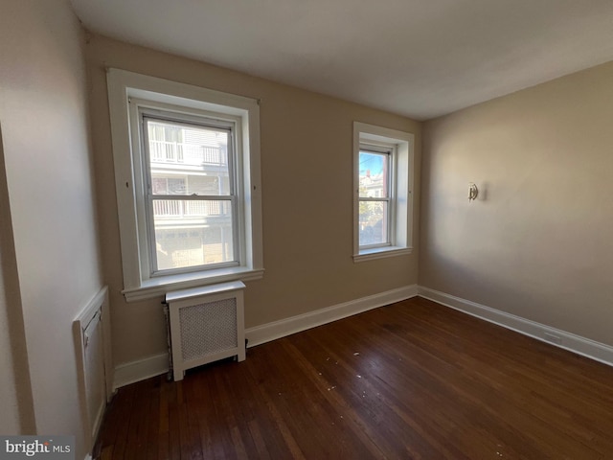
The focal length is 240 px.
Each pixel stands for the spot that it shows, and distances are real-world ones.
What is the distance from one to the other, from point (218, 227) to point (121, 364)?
1.27m

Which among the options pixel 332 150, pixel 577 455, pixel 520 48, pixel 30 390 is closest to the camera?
pixel 30 390

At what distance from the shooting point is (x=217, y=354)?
1.96m

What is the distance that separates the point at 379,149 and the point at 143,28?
2.71m

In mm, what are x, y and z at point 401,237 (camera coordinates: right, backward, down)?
(1364, -3412, 103)

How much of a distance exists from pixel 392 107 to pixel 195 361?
328 centimetres

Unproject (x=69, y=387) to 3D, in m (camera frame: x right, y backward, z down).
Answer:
(-1.07, -1.08, 0.71)

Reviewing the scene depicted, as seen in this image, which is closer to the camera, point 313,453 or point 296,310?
point 313,453

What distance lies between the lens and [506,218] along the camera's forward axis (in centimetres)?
256

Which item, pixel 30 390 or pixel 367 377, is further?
pixel 367 377

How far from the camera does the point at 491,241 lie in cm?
269

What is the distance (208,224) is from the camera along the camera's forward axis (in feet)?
7.27

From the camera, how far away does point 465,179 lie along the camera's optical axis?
2881 mm

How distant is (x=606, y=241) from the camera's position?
198 centimetres

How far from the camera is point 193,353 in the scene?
6.18 feet

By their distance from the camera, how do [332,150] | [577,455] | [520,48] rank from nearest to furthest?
[577,455]
[520,48]
[332,150]

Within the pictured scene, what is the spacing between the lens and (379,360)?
2062 millimetres

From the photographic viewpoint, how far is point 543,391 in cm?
170

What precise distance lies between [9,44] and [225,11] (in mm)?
1048

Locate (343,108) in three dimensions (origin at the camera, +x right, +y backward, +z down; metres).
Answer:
(0.41, -2.63, -1.34)

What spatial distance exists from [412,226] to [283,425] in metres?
2.83

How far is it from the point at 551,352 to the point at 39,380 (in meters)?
3.45

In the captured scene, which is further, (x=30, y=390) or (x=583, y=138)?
(x=583, y=138)
